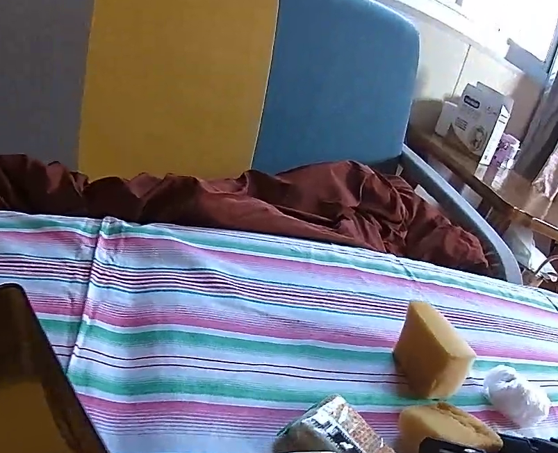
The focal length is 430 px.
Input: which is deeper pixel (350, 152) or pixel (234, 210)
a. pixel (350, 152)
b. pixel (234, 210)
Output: a
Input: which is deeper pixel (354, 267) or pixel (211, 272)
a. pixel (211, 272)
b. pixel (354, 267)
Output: b
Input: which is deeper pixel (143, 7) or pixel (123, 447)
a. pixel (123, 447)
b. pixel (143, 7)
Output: b
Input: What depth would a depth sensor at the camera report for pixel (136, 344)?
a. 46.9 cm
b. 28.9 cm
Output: b
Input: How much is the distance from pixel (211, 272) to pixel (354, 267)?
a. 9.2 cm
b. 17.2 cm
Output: b
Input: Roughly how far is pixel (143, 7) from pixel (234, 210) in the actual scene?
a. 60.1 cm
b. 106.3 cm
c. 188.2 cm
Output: a
